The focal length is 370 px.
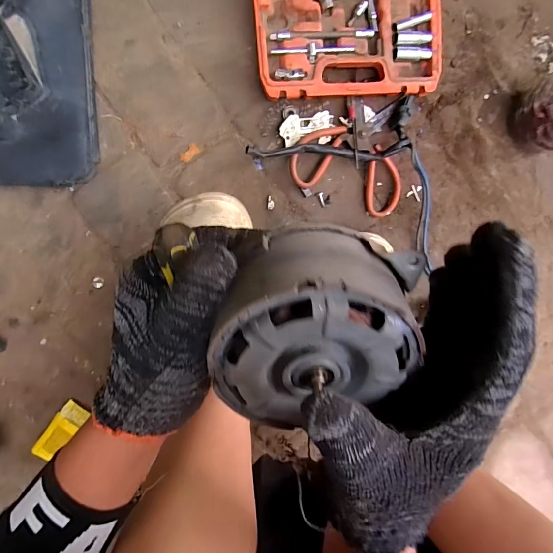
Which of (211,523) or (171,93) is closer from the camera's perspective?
(211,523)

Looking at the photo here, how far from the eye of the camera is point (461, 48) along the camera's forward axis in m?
0.533

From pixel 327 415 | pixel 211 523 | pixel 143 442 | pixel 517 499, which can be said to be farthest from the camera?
pixel 517 499

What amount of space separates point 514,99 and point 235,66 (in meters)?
0.416

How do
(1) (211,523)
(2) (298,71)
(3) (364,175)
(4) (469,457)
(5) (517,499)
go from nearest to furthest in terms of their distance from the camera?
(4) (469,457)
(1) (211,523)
(5) (517,499)
(2) (298,71)
(3) (364,175)

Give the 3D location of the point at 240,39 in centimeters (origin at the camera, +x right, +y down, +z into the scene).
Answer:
(-4.8, -31.7, 49.3)

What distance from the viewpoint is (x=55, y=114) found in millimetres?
441

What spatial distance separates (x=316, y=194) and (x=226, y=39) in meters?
0.237

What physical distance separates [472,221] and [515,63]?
23.5cm

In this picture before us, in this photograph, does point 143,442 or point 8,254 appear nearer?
point 143,442

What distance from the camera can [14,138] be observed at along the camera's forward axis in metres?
0.437

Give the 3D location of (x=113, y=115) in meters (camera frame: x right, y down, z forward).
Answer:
(-0.214, -0.212, 0.484)

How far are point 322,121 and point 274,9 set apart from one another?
15.5 centimetres

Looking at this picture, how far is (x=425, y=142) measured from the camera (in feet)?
1.774

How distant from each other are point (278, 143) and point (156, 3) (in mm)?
233

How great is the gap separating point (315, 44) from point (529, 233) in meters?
0.437

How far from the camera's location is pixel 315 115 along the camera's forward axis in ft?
1.672

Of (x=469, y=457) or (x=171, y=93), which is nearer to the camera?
(x=469, y=457)

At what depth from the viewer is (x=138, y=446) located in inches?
8.45

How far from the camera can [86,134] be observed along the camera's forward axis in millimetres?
465

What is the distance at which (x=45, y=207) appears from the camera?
48.6 centimetres

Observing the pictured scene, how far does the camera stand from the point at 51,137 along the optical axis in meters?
0.444

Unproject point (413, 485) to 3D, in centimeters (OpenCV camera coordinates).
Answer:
(5.8, 8.8, 15.6)
